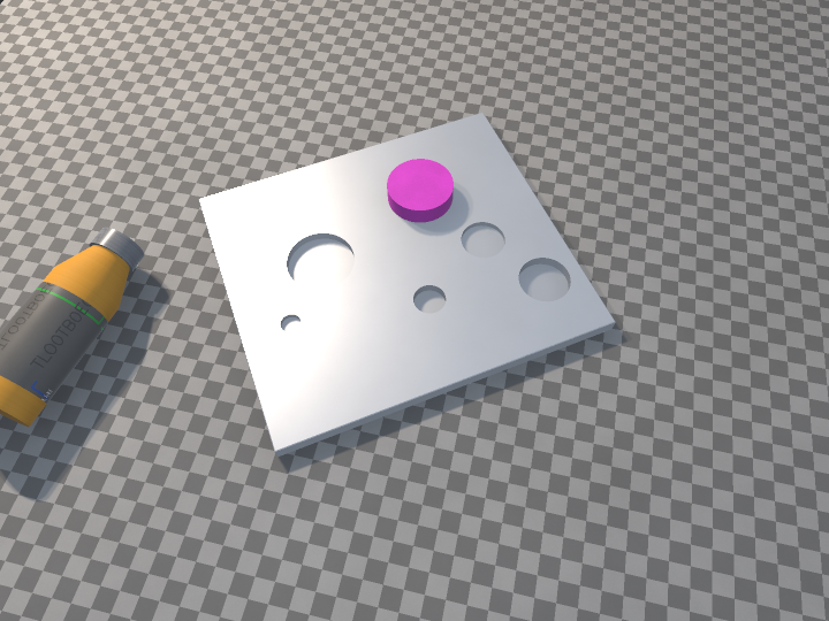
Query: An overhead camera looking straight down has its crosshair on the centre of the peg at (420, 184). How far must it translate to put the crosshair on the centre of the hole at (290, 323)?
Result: 129 mm.
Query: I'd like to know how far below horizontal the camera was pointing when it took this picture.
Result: 61°.
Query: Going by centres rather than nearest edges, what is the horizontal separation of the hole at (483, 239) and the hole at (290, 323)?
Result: 138 mm.
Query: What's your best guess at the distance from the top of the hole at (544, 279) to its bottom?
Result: 8 mm.
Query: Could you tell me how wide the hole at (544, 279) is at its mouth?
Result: 33 mm.
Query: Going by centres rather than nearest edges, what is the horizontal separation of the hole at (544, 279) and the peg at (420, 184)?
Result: 105 mm.
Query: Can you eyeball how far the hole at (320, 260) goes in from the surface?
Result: 6 mm.
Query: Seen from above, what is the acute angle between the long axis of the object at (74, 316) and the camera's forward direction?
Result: 25°.
